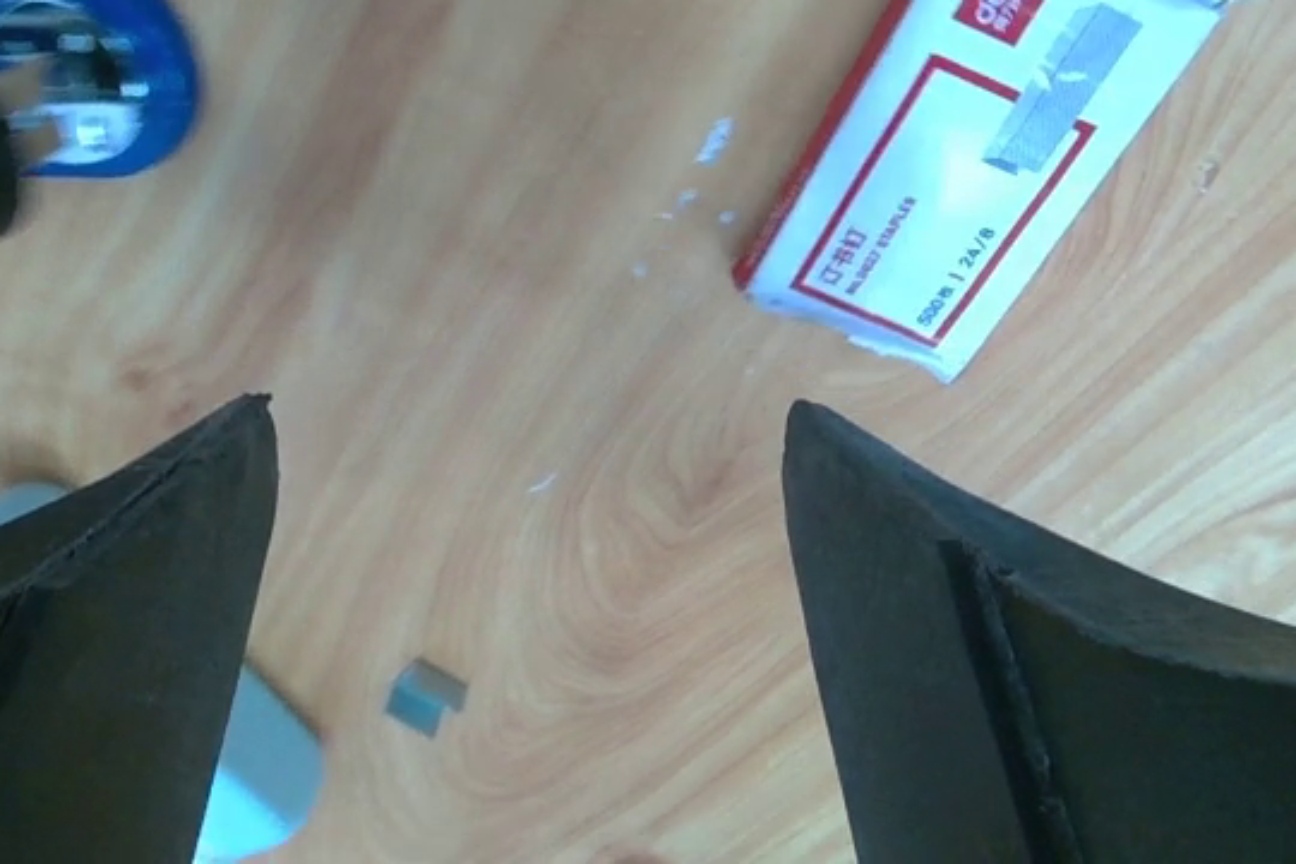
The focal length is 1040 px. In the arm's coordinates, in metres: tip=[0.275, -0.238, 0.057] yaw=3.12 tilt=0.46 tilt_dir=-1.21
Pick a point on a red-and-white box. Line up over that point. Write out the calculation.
Red-and-white box: pixel (1059, 1)
Where the gripper would land: (571, 289)
Error right in the image ~ 0.068 m
Error up in the image ~ 0.057 m
Image right, in the arm's axes = (cos(yaw), sin(yaw)) = (cos(3.12), sin(3.12)) = (-1.000, 0.022)
Image up, in the arm's axes = (-sin(yaw), cos(yaw)) = (-0.022, -1.000)
Move = error right * image right + error up * image up = 0.068 * (-1.000, 0.022) + 0.057 * (-0.022, -1.000) = (-0.069, -0.056) m
Goal = tip + move = (0.275, -0.238) + (-0.069, -0.056) = (0.206, -0.294) m
Length of the move = sqrt((-0.069)**2 + (-0.056)**2) = 0.089 m
Lined up before the move (within 0.02 m)? 0.089 >= 0.02, so no
